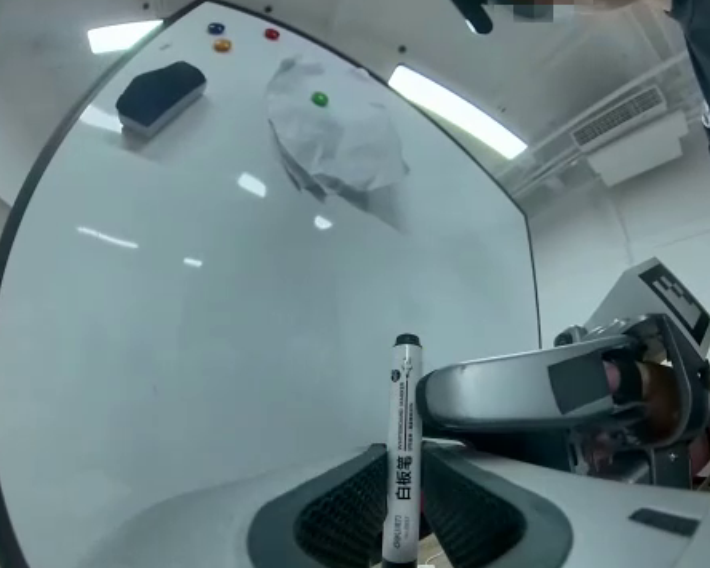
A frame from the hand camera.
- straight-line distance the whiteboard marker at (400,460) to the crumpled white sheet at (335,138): 419 millimetres
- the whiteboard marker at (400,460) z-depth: 90 millimetres
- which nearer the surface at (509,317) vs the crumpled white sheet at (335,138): the crumpled white sheet at (335,138)
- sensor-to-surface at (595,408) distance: 56 millimetres
